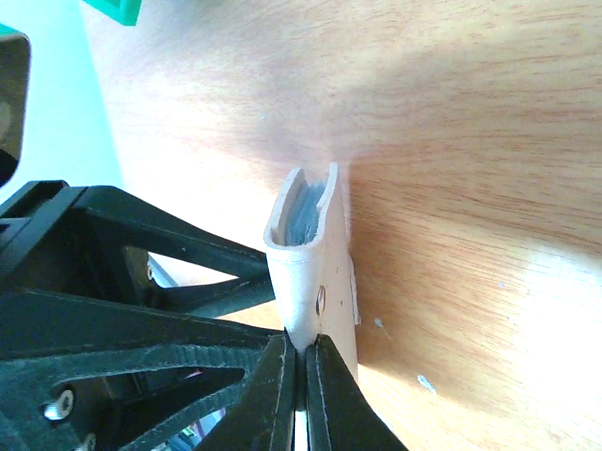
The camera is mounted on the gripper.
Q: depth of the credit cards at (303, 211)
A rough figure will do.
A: Roughly 5 inches.
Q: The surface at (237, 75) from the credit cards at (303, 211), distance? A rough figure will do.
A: Roughly 5 inches.
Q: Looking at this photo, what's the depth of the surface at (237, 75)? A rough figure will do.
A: Roughly 8 inches.
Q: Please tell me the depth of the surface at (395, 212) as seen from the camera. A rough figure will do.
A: Roughly 5 inches.
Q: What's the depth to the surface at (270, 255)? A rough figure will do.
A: Roughly 3 inches.
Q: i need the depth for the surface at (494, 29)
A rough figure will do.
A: Roughly 4 inches.
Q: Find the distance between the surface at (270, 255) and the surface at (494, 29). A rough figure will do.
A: Roughly 3 inches.
